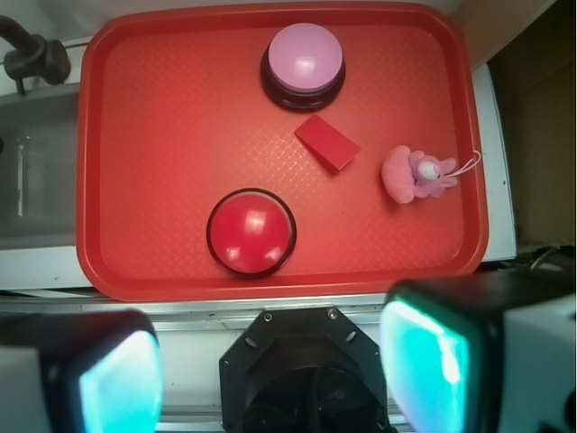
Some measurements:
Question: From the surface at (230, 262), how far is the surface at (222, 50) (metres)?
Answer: About 0.218 m apart.

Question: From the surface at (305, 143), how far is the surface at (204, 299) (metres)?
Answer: About 0.178 m apart.

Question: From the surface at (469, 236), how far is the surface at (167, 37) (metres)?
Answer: About 0.373 m apart.

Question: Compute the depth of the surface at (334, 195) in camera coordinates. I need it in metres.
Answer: It's about 0.294 m away.

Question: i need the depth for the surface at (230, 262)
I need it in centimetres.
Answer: 25.6 cm, roughly.

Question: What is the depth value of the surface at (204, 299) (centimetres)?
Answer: I'd say 27.6 cm.

